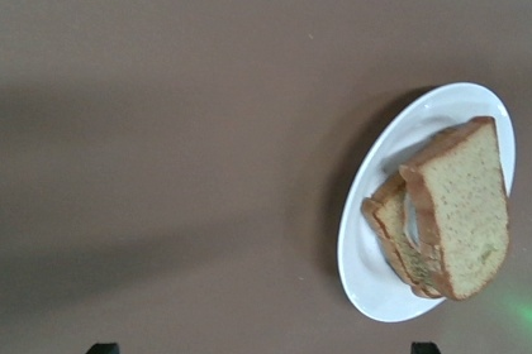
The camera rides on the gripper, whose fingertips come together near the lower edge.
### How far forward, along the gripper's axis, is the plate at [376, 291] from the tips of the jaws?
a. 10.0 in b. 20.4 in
a

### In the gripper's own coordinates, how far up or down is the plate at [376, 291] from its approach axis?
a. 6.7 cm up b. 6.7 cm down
b

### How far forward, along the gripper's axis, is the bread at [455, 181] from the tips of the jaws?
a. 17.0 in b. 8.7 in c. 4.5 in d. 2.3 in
b

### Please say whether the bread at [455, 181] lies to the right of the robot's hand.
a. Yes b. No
a

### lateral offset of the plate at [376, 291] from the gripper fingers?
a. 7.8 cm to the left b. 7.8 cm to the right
b

